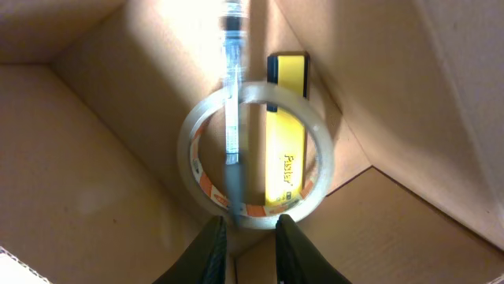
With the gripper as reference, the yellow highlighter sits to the right.
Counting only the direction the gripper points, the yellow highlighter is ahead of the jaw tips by 8.1 cm.
